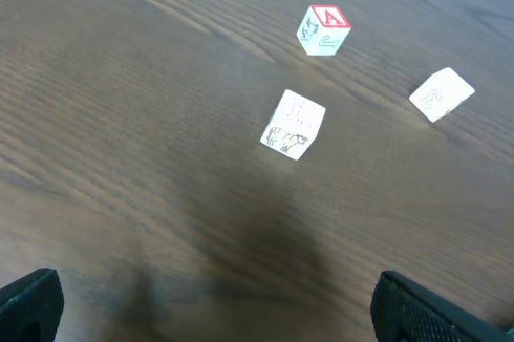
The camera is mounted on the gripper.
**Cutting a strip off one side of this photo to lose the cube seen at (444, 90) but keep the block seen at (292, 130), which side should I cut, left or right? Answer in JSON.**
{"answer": "right"}

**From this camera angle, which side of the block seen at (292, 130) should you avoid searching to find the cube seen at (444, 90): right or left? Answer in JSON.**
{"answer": "left"}

